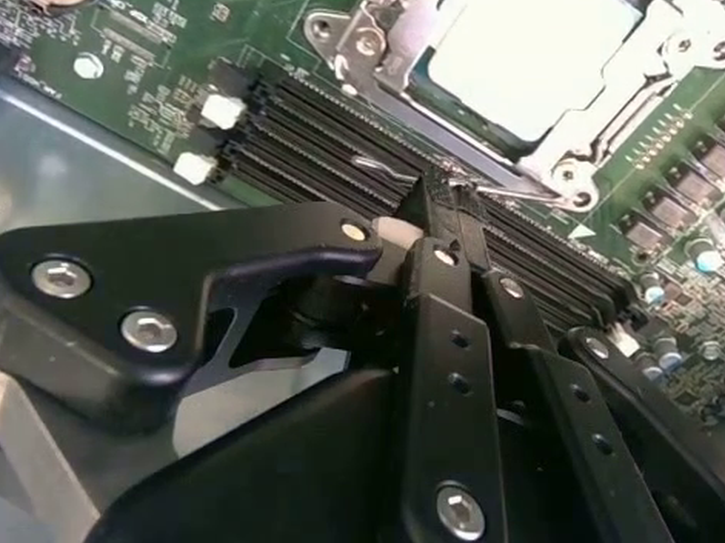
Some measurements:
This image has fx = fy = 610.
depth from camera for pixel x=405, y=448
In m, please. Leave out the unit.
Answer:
0.069
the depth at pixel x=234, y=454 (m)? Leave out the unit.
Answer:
0.067
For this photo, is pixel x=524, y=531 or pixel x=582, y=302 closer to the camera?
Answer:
pixel x=524, y=531
